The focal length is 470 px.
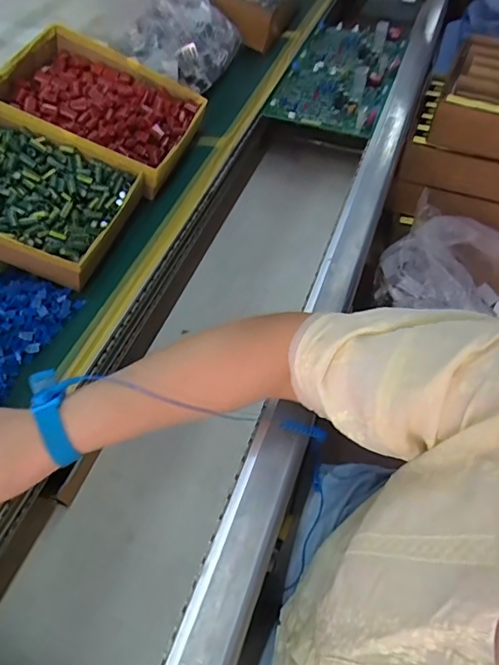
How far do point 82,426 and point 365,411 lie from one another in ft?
0.72

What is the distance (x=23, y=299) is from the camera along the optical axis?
517mm

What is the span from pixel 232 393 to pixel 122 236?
11.81 inches

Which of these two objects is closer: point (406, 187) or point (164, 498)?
point (164, 498)

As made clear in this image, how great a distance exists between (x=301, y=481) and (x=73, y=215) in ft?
1.41

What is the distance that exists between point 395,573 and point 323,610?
8.6 centimetres

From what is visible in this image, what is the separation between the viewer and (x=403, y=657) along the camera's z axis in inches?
10.09

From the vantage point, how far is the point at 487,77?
791mm

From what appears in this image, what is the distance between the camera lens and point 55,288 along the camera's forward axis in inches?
21.48

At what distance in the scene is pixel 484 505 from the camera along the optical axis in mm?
253

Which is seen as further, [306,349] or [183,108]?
[183,108]

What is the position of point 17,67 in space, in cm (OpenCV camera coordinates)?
(-31.3, -35.8, 63.9)

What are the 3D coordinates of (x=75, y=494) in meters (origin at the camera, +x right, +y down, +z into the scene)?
(-0.192, 0.178, 0.521)

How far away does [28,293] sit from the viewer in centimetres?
52.6

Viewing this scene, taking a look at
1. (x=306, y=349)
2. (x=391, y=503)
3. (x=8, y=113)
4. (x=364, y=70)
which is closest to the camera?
(x=391, y=503)

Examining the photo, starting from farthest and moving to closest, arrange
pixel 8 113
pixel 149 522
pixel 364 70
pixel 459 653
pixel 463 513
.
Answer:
pixel 364 70, pixel 8 113, pixel 149 522, pixel 463 513, pixel 459 653

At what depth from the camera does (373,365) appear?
0.33 meters

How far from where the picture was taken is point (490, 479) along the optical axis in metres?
0.26

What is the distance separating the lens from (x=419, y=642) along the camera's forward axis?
25.0 centimetres

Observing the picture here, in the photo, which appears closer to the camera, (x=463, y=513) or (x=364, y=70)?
(x=463, y=513)

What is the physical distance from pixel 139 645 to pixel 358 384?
1.163 ft

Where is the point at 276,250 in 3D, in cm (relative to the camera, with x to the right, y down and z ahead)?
(4.3, -13.2, 75.7)

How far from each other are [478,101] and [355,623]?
2.527ft
